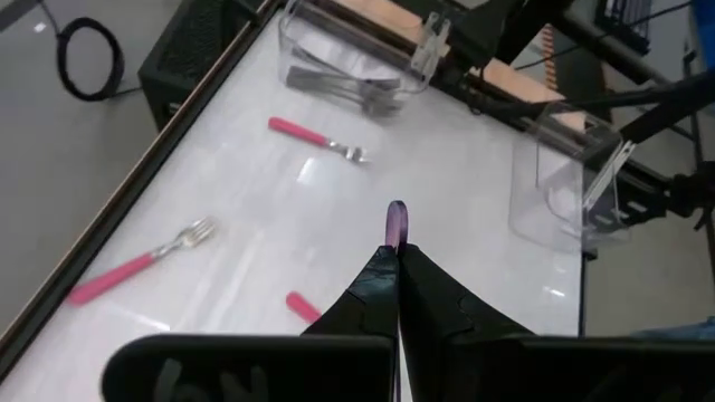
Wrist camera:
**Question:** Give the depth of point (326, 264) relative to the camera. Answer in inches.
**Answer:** In this image, the depth of point (326, 264) is roughly 21.0in.

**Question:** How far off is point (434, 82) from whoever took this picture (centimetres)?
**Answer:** Point (434, 82) lies at roughly 74.1cm from the camera.

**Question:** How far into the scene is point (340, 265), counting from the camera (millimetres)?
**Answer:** Point (340, 265) appears at a camera distance of 538mm.

